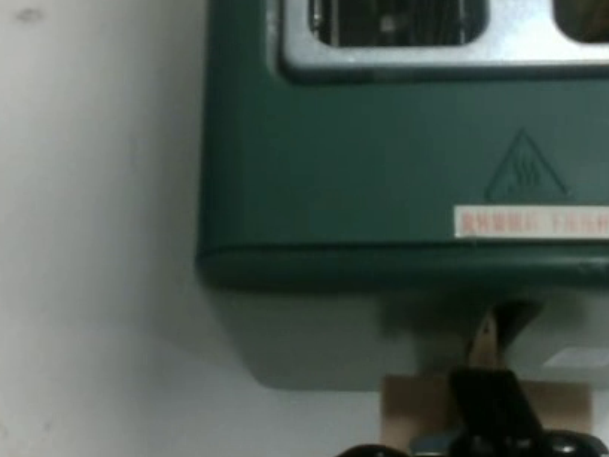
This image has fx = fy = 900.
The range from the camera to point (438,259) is 162 mm.
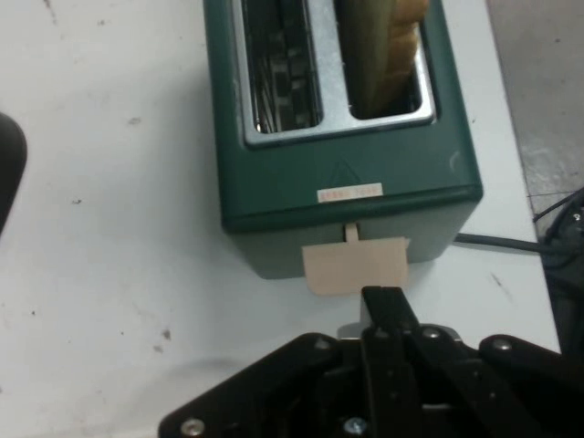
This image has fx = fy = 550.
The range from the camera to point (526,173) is 958 mm.
